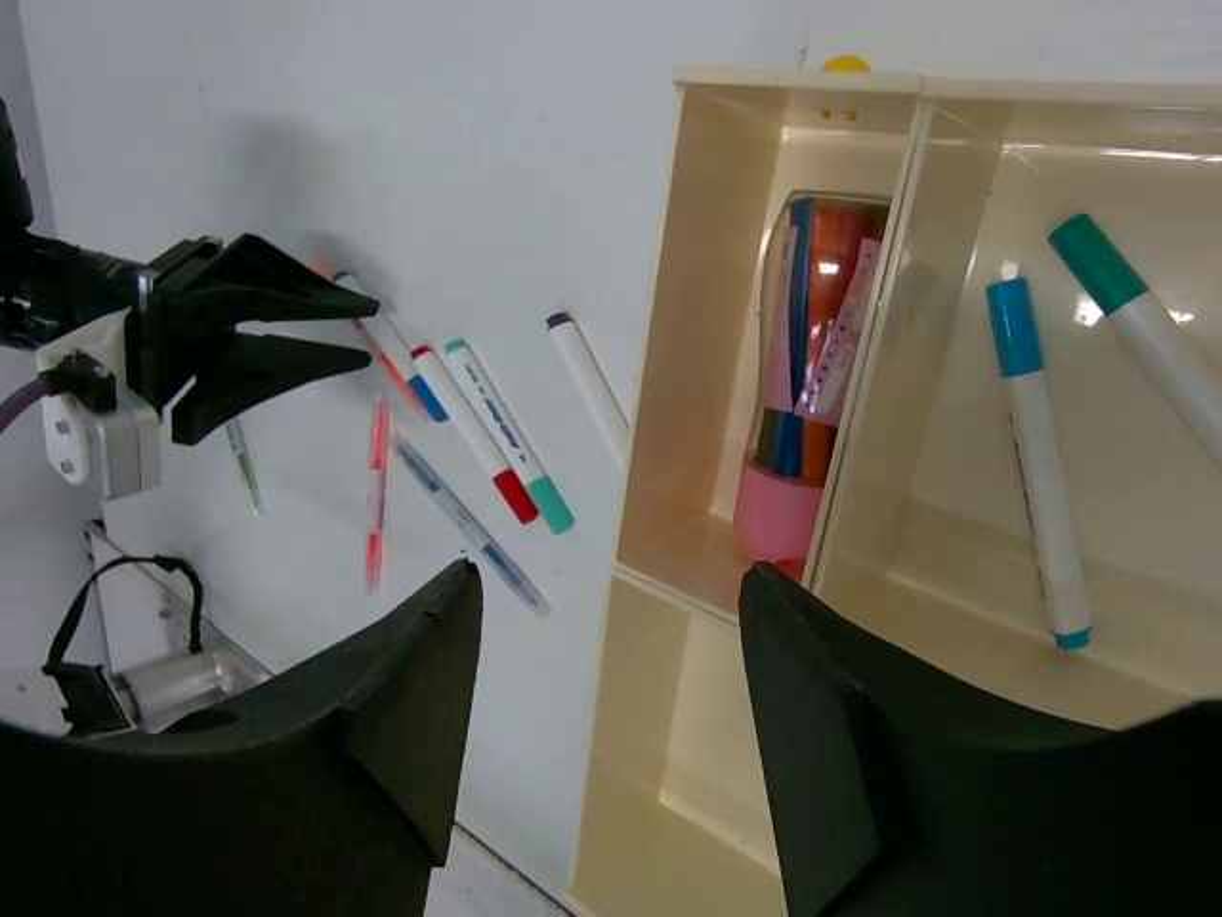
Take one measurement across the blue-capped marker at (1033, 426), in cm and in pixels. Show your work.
True size ≈ 12.1 cm
Opposite edges: (1005, 281), (1076, 648)
Size in the image = sqrt((1076 - 1005)^2 + (648 - 281)^2) = 374 px
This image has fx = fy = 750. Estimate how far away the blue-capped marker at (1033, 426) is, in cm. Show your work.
Depth = focal length * true size / size in the image = 750 * 12.1 / 374 = 24.3 cm
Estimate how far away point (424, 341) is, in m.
0.43
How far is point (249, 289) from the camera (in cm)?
37.2
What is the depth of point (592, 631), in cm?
40.1
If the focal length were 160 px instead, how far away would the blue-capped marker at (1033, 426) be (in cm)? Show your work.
Depth = focal length * true size / size in the image = 160 * 12.1 / 374 = 5.2 cm
